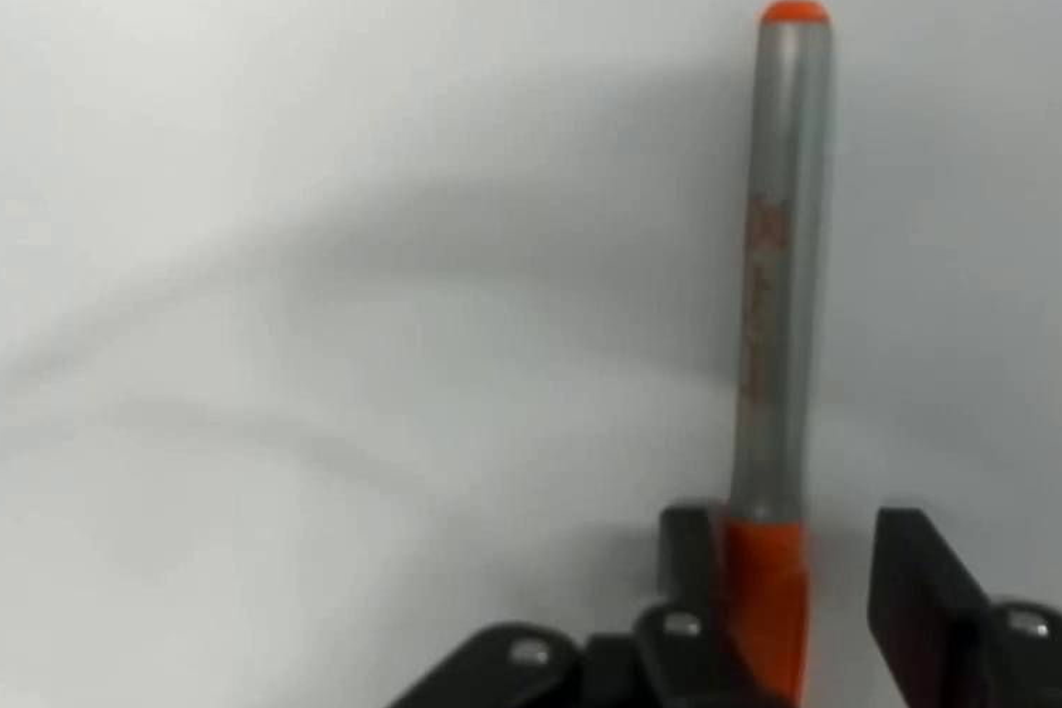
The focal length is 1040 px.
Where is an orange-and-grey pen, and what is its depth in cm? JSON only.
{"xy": [793, 87], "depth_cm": 14.7}
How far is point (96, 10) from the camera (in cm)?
13.8
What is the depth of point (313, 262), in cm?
15.2
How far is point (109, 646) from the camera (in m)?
0.168
